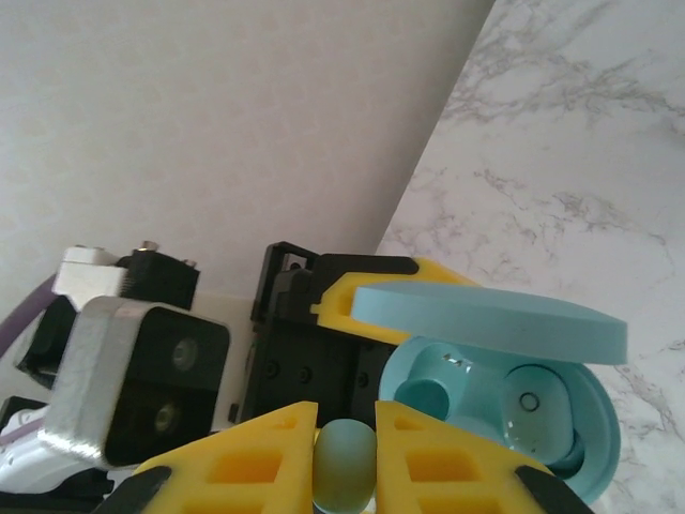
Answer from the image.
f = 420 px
[request] What's the depth to pixel x=627, y=289?
A) 115.5 cm
B) 66.8 cm
C) 38.6 cm
[reply] C
[request] What's the camera's distance to pixel x=154, y=345?
A) 6.6 cm
B) 11.1 cm
C) 2.3 cm
D) 3.9 cm
[reply] B
[request] Work out how far pixel x=573, y=233 is from pixel x=627, y=289.
A) 16.1 cm
B) 8.5 cm
C) 58.4 cm
D) 30.7 cm
[reply] B
[request] Quick one: pixel x=87, y=92 nearer the lens than pixel x=573, y=233?
A) Yes
B) No
[reply] B
[request] how far is it pixel x=154, y=345 to pixel x=191, y=24
A) 58.9 cm
B) 34.1 cm
[reply] A
